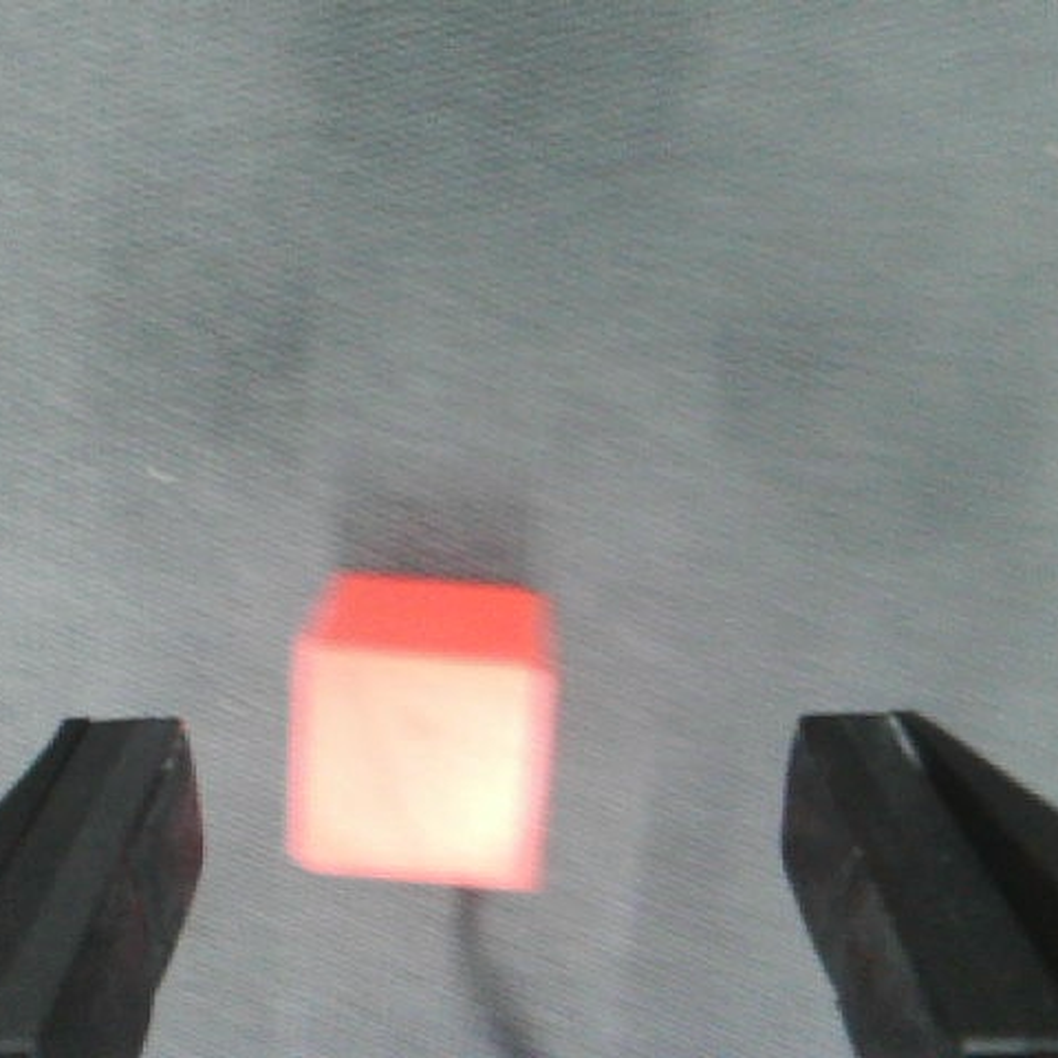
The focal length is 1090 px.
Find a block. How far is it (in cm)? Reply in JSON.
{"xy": [424, 735], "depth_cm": 14.6}
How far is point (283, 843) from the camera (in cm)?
19.2
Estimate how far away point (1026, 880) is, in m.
0.082
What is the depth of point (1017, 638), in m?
0.181
